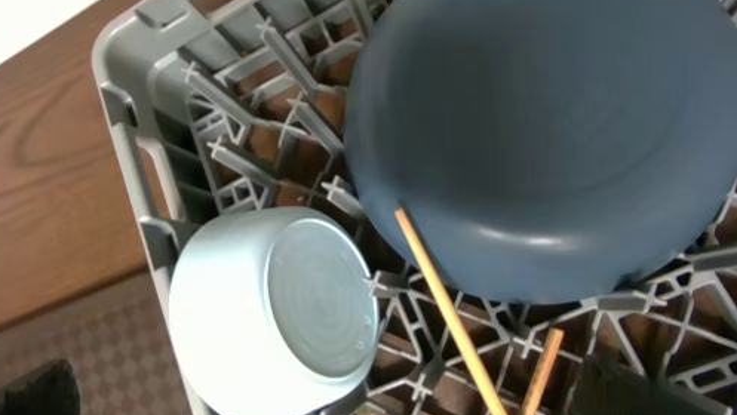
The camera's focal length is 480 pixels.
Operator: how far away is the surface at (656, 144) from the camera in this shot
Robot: About 20.9 cm from the camera.
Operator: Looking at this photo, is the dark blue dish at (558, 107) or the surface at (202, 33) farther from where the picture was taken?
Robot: Probably the surface at (202, 33).
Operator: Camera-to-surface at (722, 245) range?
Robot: About 26.8 cm.
